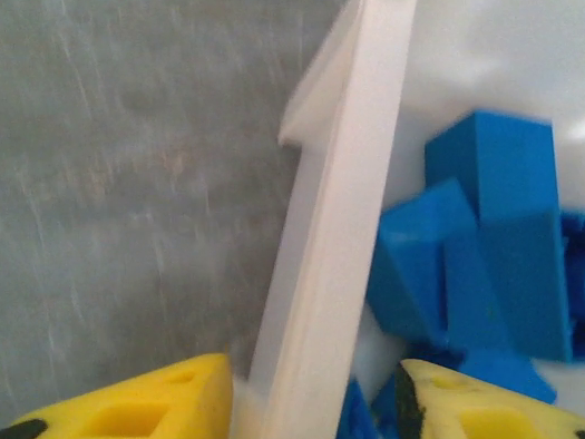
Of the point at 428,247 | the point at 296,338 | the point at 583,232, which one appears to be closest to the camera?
the point at 296,338

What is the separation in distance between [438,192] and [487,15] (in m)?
0.05

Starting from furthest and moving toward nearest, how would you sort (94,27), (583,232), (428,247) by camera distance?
1. (94,27)
2. (428,247)
3. (583,232)

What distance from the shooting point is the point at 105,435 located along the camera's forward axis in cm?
7.0

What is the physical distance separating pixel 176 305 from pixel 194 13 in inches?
4.02

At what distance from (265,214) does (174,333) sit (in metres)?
0.05

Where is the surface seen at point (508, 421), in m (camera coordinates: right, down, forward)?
(0.035, 0.032, 0.068)

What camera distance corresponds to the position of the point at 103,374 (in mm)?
128

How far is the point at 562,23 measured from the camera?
0.392 feet

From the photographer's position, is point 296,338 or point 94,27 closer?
point 296,338

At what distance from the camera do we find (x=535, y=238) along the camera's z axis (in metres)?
0.09

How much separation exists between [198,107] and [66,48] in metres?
0.04

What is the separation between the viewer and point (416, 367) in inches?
3.31

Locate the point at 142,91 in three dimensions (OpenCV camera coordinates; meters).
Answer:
(-0.050, -0.042, 0.147)

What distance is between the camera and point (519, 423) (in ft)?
0.22

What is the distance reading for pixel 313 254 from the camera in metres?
0.07

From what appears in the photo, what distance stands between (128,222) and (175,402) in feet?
0.26

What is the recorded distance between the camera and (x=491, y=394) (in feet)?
0.24

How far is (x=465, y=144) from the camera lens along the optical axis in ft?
0.47

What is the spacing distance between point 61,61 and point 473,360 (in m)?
0.15

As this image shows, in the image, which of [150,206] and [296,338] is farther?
[150,206]

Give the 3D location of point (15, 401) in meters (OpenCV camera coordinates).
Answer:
(-0.076, 0.050, 0.121)

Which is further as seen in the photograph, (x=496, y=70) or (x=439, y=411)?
(x=496, y=70)
